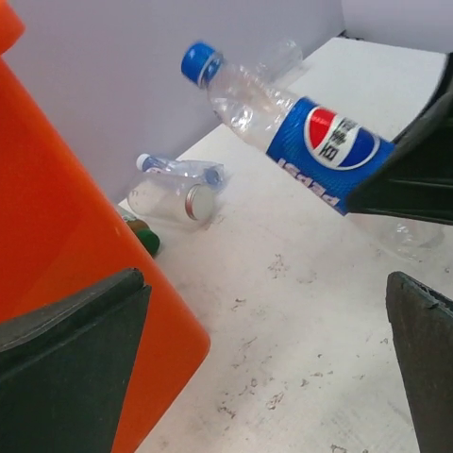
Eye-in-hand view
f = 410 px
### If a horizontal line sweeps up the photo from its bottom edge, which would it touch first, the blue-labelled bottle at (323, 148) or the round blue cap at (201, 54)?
the blue-labelled bottle

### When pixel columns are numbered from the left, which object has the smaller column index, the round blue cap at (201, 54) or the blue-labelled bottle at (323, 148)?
the round blue cap

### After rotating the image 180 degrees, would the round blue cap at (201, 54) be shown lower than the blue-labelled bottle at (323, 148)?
yes

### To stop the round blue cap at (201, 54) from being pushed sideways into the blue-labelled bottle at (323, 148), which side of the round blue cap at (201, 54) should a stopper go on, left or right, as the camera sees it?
right

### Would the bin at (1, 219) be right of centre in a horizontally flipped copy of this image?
yes

